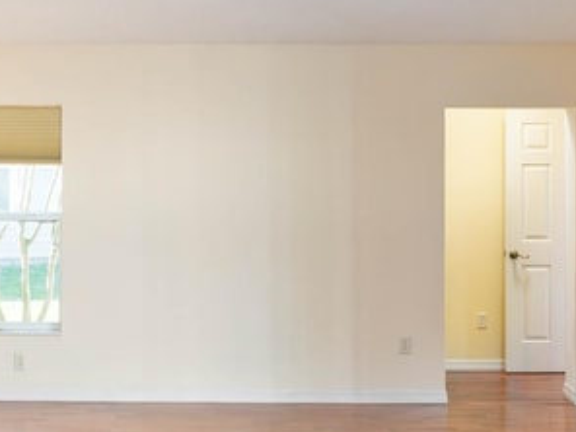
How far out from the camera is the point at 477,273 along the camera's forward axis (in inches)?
341

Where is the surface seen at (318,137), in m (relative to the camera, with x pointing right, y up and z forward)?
(0.20, 0.53, 7.20)

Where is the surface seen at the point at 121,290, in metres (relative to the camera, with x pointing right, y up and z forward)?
(-1.12, -0.51, 7.19)

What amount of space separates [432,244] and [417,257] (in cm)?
14

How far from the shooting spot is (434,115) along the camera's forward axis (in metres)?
7.20

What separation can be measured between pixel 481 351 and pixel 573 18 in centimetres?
297

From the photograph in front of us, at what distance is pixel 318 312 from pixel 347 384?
522 millimetres

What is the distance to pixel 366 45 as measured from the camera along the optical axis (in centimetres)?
718

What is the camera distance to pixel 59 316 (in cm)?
726

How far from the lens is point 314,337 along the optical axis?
7199 mm

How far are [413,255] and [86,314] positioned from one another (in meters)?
2.23

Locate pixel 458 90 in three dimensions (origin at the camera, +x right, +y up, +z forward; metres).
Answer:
(1.14, 0.84, 7.20)

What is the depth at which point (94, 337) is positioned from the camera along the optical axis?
7.18 meters

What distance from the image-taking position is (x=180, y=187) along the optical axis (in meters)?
7.18

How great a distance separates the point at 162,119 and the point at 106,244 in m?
0.92

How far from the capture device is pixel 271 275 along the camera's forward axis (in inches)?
283

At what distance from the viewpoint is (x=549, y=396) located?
752 cm

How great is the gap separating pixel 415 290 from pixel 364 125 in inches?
45.6

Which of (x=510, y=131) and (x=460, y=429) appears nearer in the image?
(x=460, y=429)
